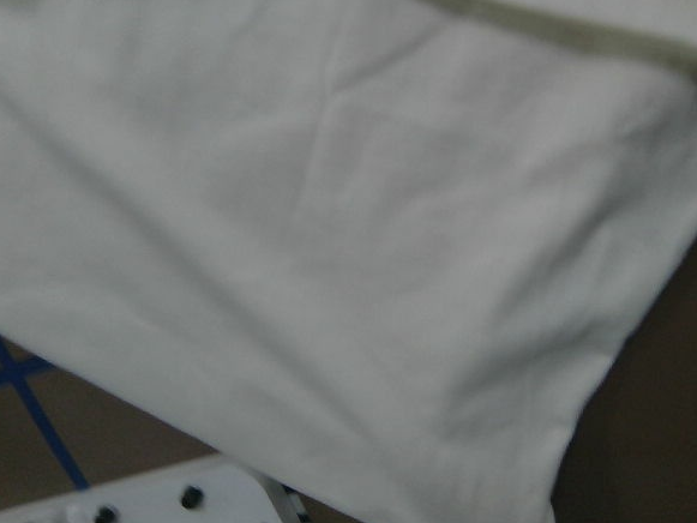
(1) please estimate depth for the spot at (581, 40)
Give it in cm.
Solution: 17.2 centimeters from the camera.
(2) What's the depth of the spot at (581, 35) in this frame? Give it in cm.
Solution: It's 17.2 centimeters away.
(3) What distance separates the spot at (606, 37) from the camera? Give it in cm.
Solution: About 17.0 centimeters from the camera.
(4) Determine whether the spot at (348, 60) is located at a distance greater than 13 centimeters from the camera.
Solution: yes
